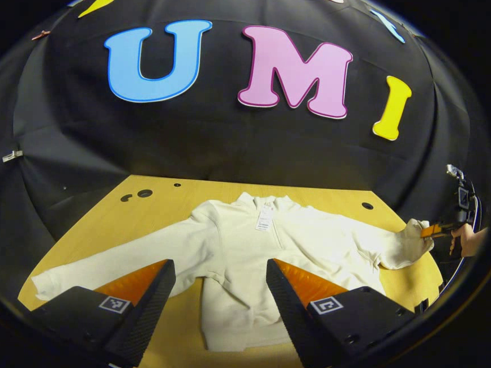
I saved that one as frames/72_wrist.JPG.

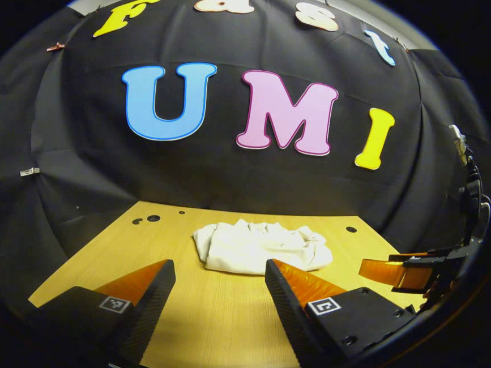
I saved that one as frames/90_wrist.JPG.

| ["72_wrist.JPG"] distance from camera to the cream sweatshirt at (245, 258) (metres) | 0.338 |
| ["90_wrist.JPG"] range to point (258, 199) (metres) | 0.736 |
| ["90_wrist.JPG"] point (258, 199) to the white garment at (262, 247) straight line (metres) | 0.250 |
